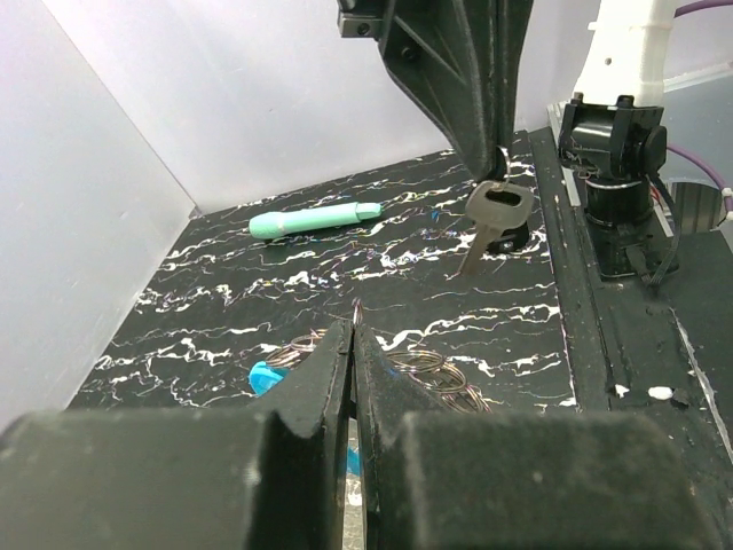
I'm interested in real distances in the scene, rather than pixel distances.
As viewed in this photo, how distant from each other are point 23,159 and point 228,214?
1.154 ft

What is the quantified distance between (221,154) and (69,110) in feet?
0.866

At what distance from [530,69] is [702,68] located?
0.238 meters

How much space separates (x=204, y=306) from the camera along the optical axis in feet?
2.370

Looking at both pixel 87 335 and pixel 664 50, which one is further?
pixel 87 335

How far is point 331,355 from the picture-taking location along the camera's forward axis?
11.1 cm

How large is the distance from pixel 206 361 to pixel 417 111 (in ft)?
1.717

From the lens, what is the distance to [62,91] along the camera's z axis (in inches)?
29.73

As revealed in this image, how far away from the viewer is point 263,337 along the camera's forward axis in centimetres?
61.2

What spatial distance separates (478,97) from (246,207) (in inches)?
31.56

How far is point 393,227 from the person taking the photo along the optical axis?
26.43 inches

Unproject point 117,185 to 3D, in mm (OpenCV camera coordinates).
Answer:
(-451, -175, 834)

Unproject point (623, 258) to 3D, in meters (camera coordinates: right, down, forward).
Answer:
(0.281, -0.021, 0.470)

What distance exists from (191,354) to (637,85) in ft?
2.031

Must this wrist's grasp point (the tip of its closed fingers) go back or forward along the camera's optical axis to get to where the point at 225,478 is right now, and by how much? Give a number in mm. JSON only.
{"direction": "back", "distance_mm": 115}

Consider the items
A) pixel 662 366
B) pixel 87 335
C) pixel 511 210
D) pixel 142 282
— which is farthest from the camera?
pixel 142 282

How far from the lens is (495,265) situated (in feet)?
1.769

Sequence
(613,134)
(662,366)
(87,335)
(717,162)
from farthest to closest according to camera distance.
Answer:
(87,335) > (717,162) > (613,134) > (662,366)

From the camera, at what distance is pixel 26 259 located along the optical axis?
66.9 cm

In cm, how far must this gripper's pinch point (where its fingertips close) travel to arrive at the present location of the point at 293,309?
48.7

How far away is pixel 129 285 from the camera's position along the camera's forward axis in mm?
827

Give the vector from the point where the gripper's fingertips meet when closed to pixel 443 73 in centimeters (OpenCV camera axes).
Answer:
(3.7, -10.2, 3.4)

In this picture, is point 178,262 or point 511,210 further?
point 178,262

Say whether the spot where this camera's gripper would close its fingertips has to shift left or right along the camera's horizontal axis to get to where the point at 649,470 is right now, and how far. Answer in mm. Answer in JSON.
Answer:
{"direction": "right", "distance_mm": 22}

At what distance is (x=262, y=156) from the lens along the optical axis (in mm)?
883

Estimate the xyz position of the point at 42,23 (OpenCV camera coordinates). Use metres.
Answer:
(-0.524, -0.424, 0.737)
